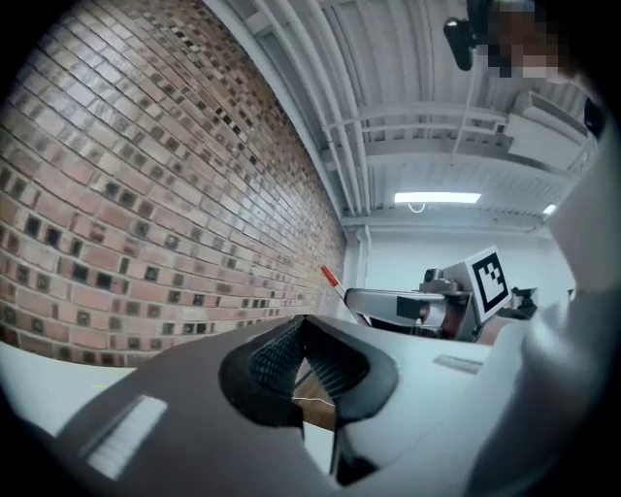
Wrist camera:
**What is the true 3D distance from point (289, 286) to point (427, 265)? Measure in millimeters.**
2797 millimeters

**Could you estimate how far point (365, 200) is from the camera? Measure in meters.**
2.157 meters

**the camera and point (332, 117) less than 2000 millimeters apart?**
yes

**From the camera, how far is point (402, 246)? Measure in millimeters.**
2691 millimeters

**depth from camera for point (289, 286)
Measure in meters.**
1.104 meters

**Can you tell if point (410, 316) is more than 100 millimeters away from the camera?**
yes

